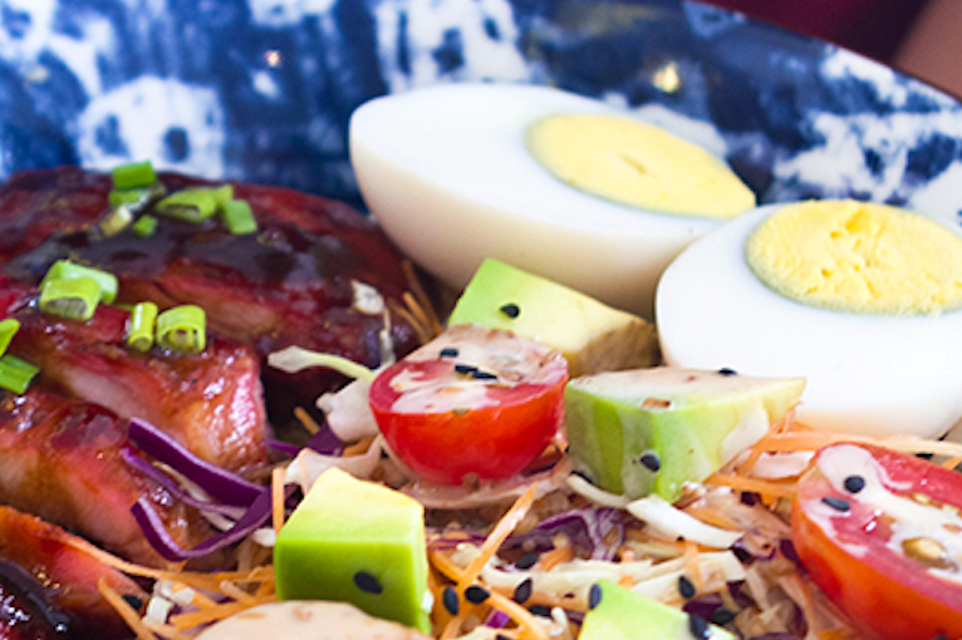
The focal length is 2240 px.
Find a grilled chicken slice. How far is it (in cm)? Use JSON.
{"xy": [45, 343], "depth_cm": 28.8}
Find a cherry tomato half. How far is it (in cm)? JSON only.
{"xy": [950, 563], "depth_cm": 23.9}
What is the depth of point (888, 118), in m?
0.303
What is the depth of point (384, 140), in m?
0.314
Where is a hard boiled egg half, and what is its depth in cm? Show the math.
Position in the image: (539, 185)
Endpoints: (349, 152), (743, 209)
Apparent size = √((743 − 349)² + (209 − 152)²) = 398 px
True size ≈ 5.5 cm
Depth = focal length × true size / apparent size = 2240 × 5.5 / 398 = 31.0 cm
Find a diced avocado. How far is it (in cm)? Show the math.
Position in the image: (667, 426)
Endpoints: (568, 439), (801, 396)
Apparent size = √((801 − 568)² + (439 − 396)²) = 237 px
True size ≈ 2.7 cm
Depth = focal length × true size / apparent size = 2240 × 2.7 / 237 = 25.5 cm
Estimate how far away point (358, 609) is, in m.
0.241
